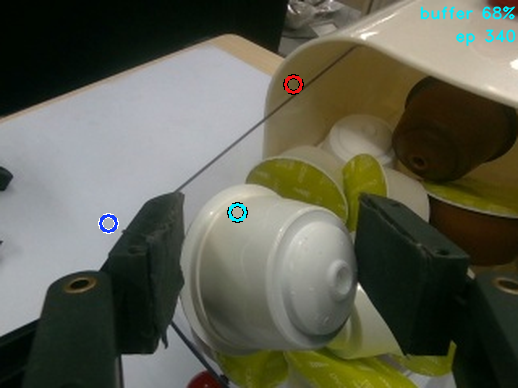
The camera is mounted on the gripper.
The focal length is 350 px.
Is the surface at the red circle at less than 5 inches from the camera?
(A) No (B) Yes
A
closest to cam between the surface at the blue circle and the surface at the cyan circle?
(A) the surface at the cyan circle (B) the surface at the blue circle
A
